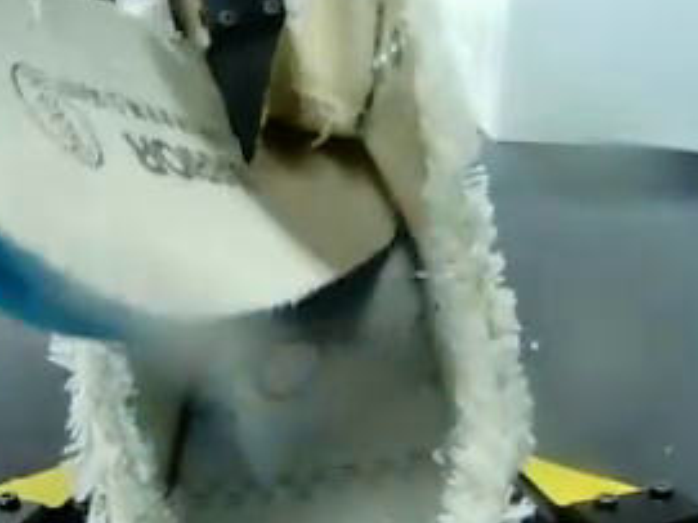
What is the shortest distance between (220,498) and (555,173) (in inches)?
10.12

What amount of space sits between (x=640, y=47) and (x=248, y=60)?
0.981 ft

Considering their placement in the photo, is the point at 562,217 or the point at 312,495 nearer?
the point at 312,495

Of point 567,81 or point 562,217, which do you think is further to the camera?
point 567,81

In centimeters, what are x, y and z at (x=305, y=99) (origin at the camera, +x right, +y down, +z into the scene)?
(-1.1, -4.3, 14.1)

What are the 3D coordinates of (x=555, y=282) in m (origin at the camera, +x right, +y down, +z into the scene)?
(0.078, 0.008, 0.198)

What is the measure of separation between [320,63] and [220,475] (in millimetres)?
104

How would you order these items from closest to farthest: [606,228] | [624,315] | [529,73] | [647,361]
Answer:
[647,361], [624,315], [606,228], [529,73]

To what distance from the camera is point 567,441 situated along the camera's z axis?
5.16 inches

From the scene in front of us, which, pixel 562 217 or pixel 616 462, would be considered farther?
pixel 562 217

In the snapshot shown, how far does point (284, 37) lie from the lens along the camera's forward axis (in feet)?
0.444

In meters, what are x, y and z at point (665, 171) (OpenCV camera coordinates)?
(0.207, -0.059, 0.310)

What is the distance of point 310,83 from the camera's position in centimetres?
13.9

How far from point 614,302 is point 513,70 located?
18.5 centimetres

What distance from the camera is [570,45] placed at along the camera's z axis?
0.307 meters

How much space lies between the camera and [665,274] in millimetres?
204

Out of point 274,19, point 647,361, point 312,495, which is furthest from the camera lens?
point 647,361

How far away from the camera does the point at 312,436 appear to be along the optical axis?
11.4 centimetres

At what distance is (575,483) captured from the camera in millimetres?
87

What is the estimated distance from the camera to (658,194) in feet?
0.903

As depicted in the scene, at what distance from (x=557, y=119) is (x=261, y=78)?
0.857ft

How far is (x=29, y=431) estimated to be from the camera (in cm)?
12.5

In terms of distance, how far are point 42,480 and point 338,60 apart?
119 millimetres
